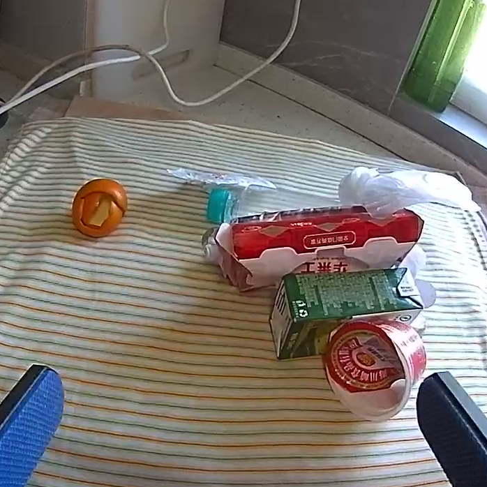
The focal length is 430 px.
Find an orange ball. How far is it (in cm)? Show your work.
Location: (100, 208)
Endpoints: (85, 236), (111, 179)
Size in pixels = √((111 - 85)² + (236 - 179)²) = 63 px
Physical size ≈ 5.7 cm
Distance = focal length × physical size / size in pixels = 430 × 5.7 / 63 = 38.9 cm
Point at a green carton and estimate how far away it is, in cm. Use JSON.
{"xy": [339, 303], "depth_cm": 30.1}
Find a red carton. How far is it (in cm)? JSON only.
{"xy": [321, 243], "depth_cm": 29.4}
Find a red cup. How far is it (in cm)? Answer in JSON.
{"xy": [374, 365], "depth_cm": 29.7}
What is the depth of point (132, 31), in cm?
52.1
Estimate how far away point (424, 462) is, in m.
0.280
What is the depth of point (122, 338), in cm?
32.2
